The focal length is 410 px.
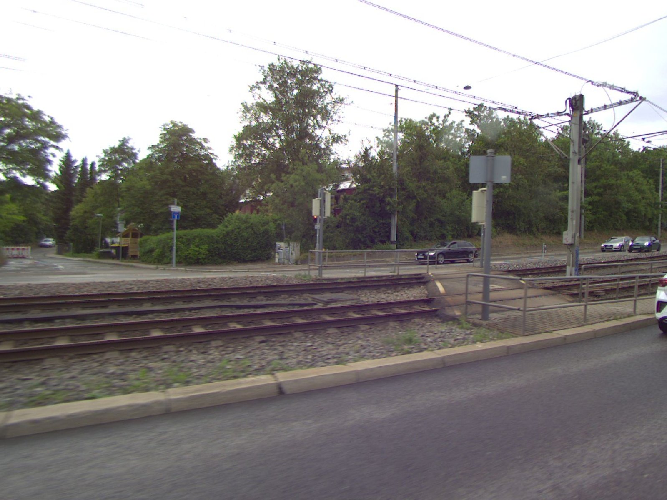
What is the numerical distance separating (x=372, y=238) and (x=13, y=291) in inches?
919

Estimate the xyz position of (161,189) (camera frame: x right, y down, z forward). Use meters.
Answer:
(-13.43, -4.55, 33.06)

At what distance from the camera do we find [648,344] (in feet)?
21.1

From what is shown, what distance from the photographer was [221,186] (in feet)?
139

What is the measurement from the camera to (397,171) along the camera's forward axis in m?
29.3

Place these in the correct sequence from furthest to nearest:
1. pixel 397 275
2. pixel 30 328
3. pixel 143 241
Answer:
pixel 143 241, pixel 397 275, pixel 30 328

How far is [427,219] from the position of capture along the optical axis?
3263 cm

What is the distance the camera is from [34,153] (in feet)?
106

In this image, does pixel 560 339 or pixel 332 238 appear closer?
pixel 560 339

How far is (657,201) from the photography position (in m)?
62.5

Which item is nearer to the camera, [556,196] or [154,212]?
[154,212]

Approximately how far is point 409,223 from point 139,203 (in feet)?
71.6

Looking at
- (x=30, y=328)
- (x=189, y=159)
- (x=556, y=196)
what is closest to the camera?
(x=30, y=328)

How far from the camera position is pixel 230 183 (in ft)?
130

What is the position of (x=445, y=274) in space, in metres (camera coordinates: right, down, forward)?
(3.99, 0.83, 14.30)

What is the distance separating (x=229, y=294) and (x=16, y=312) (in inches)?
161

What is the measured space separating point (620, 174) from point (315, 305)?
59.9 metres

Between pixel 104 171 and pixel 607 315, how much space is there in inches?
1796

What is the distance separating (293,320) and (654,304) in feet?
19.4

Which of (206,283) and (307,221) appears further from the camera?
(307,221)

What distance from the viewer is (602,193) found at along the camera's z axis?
46536 millimetres

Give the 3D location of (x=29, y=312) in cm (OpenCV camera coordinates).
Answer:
(-527, 104, 745)

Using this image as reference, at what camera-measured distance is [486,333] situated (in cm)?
637
